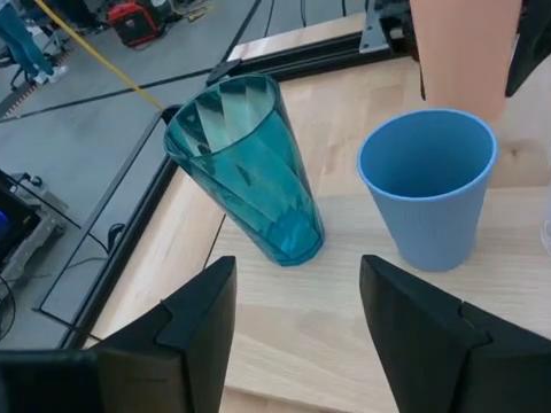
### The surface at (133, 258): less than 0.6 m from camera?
Yes.

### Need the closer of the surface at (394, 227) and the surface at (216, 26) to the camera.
The surface at (394, 227).

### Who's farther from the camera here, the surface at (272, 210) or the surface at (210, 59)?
The surface at (210, 59).

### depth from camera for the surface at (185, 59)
3.28 m.

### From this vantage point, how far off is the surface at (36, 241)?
2.01 m.

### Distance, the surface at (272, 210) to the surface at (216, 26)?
3.70 m.

